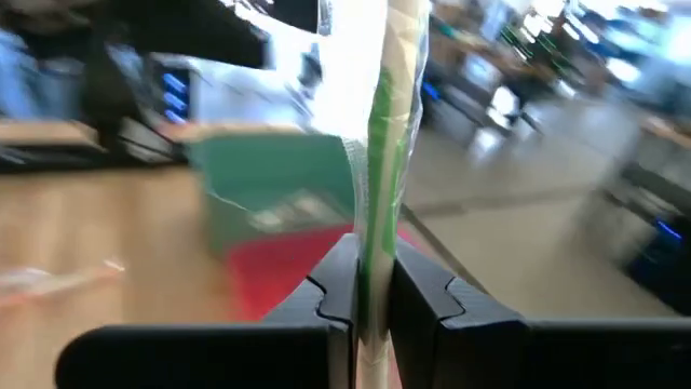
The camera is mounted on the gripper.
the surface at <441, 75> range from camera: 3.37 m.
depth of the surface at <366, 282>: 0.09 m.
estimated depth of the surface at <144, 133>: 0.62 m.
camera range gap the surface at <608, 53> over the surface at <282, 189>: 3.59 m.
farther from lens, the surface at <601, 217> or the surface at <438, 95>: The surface at <438, 95>.
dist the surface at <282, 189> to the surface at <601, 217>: 3.06 m.
